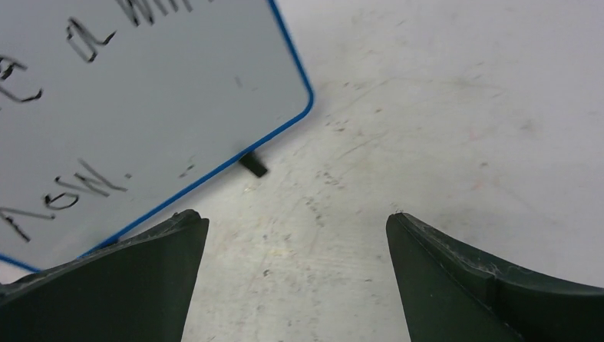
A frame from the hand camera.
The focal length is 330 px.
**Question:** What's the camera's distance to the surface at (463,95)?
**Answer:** It's roughly 318 millimeters from the lens.

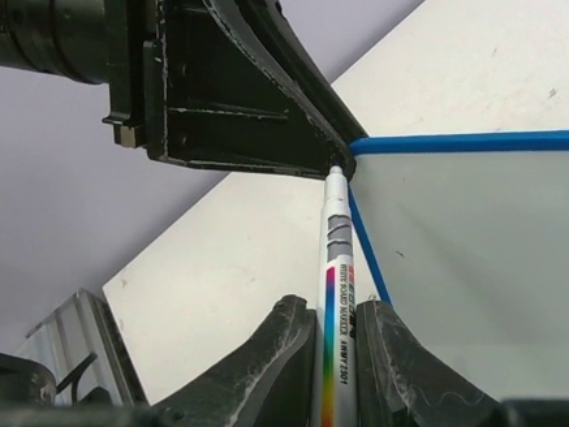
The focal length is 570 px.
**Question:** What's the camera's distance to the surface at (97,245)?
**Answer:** It's roughly 729 millimeters from the lens.

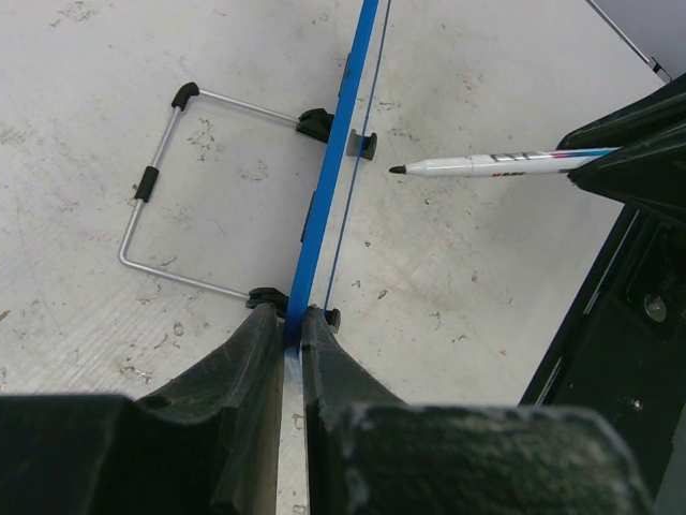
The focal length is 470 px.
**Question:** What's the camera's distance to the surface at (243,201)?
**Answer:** It's roughly 365 millimeters from the lens.

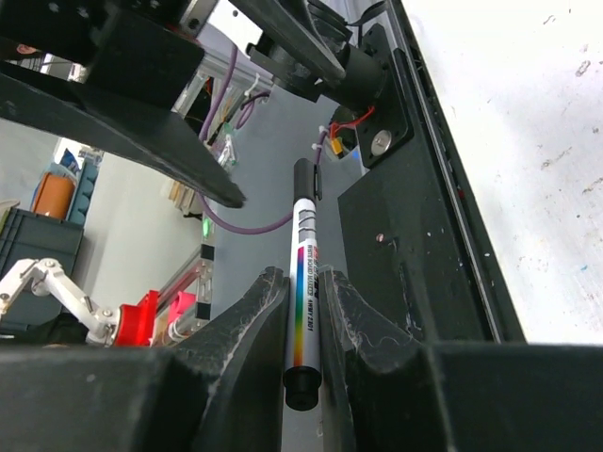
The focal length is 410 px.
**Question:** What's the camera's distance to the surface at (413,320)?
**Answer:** It's roughly 348 millimeters from the lens.

